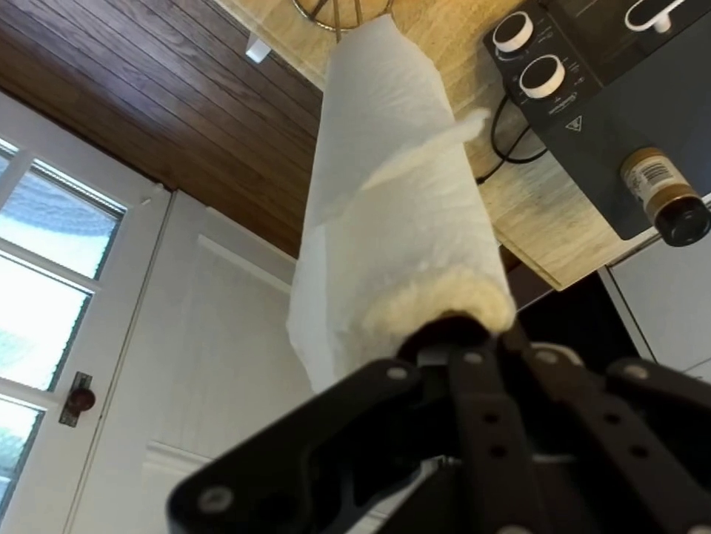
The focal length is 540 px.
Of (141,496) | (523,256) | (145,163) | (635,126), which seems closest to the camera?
(635,126)

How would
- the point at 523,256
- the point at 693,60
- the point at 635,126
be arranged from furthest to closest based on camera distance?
the point at 523,256 → the point at 635,126 → the point at 693,60

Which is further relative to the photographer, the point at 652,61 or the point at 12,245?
the point at 12,245

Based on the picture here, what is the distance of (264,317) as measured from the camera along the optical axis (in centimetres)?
193.6

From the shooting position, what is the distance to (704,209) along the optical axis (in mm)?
465

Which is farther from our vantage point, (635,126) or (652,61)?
(635,126)

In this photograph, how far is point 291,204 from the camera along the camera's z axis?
6.653 feet

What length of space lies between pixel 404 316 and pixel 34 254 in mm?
1551

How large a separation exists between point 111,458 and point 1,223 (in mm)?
674

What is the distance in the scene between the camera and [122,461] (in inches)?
51.61

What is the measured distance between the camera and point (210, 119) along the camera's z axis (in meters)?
1.76

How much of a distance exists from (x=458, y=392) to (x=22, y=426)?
1398mm

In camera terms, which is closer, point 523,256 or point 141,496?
point 523,256

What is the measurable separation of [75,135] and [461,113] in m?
1.48

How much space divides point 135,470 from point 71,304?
0.46 meters

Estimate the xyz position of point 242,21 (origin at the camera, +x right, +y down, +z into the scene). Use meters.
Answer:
(-0.130, -0.284, 0.637)

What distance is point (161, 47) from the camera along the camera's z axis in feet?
5.21

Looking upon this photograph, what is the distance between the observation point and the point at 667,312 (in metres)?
1.72

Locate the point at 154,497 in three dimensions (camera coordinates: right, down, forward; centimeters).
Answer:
(-48.1, 55.2, 132.6)

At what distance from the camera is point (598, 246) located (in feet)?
3.03

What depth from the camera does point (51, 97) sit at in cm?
168.2

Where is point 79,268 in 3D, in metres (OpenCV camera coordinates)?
(-0.760, 0.003, 1.541)

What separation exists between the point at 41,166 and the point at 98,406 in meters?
0.75
